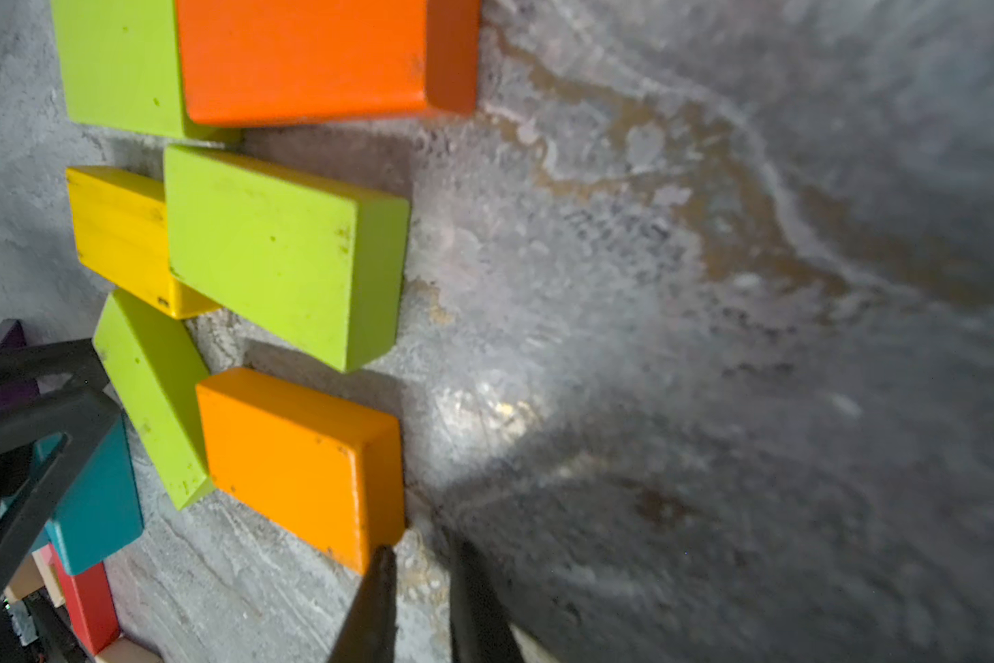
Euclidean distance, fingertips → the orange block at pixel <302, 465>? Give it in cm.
3.4 cm

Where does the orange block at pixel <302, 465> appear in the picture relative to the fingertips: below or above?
above

